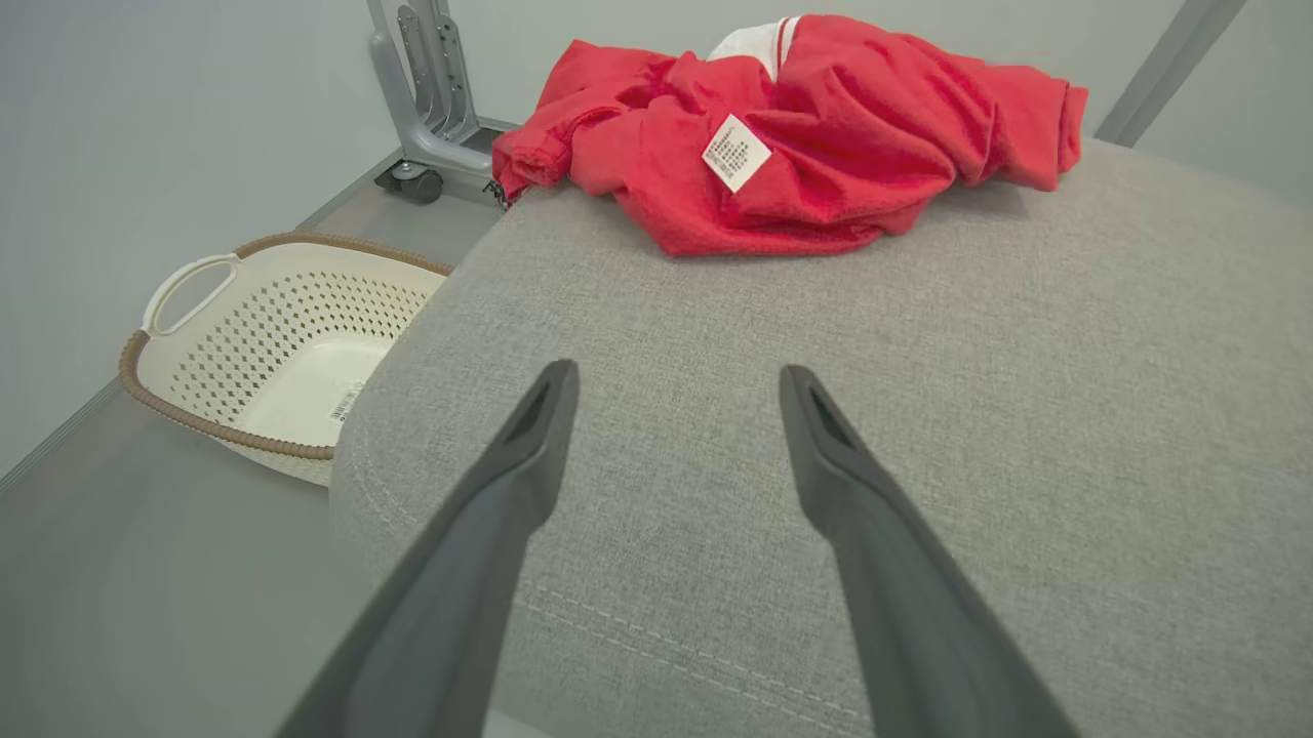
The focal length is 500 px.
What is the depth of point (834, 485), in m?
0.077
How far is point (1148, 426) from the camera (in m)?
0.203
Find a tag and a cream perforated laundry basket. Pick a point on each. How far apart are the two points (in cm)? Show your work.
Tag: at (735, 152), depth ≈ 23.8 cm
Cream perforated laundry basket: at (252, 372), depth ≈ 55.4 cm
Difference across the image ≈ 51.0 cm
Depth difference = 55.4 − 23.8 = 31.6 cm
Distance = √(difference across the image² + depth difference²) = √(51.0² + 31.6²) = 60.0 cm
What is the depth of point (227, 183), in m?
0.525
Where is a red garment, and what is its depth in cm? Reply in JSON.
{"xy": [886, 119], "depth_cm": 22.8}
